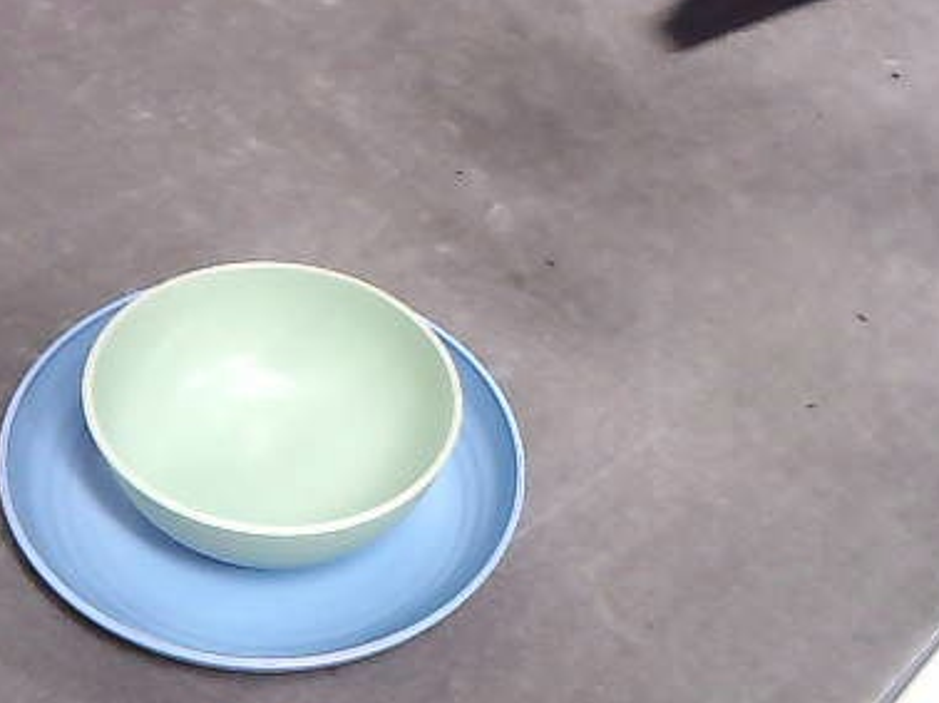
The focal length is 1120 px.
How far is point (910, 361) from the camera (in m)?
0.570
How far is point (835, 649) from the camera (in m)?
0.452
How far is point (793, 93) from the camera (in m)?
0.714
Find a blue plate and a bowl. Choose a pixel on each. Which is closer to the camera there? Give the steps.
Blue plate: at (192, 607), depth: about 41.1 cm
Bowl: at (269, 401), depth: about 46.6 cm
Comparison: 41.1 < 46.6
Closer to the camera: blue plate
